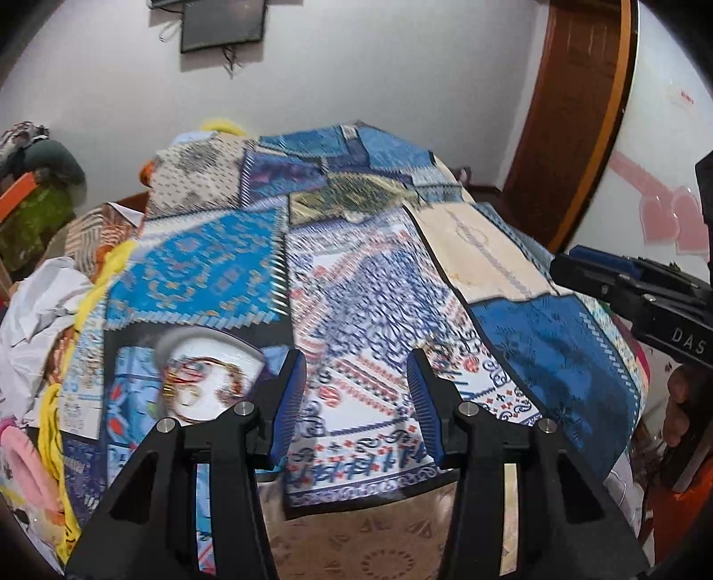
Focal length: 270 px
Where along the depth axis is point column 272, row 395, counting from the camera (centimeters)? 8.4 centimeters
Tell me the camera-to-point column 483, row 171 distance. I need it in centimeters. 191.1 centimeters
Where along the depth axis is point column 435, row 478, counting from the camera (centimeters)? 12.2 centimeters
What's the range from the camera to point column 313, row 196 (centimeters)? 46.0 centimeters
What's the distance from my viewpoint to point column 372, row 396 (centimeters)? 17.4 centimeters
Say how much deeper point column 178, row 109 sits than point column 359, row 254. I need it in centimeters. 61.9 centimeters
